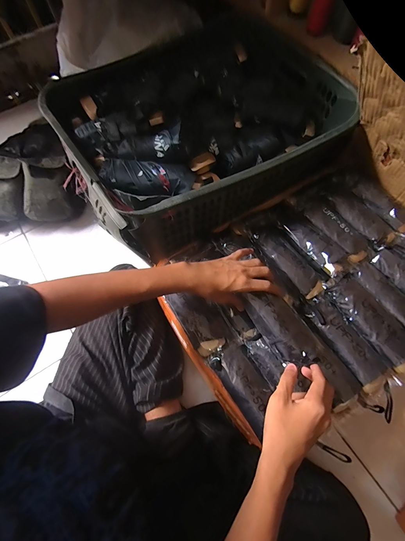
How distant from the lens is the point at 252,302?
0.430 meters

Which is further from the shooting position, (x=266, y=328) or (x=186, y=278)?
(x=266, y=328)

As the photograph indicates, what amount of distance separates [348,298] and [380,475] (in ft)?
1.278

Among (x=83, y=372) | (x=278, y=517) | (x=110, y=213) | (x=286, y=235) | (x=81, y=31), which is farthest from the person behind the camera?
(x=81, y=31)

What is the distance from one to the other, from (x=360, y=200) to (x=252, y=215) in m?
0.234

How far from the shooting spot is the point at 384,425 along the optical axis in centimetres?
58.1

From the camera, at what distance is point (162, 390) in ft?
1.645

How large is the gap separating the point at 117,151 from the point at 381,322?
53.9 cm

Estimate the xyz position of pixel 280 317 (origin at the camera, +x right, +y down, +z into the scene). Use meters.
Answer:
(0.126, 0.076, 0.417)

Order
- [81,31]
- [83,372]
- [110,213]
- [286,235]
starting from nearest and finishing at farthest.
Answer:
[110,213], [83,372], [286,235], [81,31]

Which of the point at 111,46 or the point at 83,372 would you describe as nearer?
the point at 83,372

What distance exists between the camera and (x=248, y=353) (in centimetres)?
44.6

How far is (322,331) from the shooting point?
1.507 feet

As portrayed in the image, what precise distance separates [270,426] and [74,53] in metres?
0.897

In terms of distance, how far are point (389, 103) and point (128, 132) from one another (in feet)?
1.350

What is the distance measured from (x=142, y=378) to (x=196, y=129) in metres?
0.517

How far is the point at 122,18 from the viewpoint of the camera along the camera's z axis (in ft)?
2.108

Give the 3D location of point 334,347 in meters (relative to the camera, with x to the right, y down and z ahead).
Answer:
(0.230, 0.135, 0.452)

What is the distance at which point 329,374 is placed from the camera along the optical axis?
0.418m

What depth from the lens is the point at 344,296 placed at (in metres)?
0.469

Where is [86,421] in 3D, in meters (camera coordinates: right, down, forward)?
(-0.192, 0.250, 0.430)

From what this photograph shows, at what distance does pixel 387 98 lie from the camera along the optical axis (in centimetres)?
37.6

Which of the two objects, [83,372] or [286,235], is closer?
[83,372]
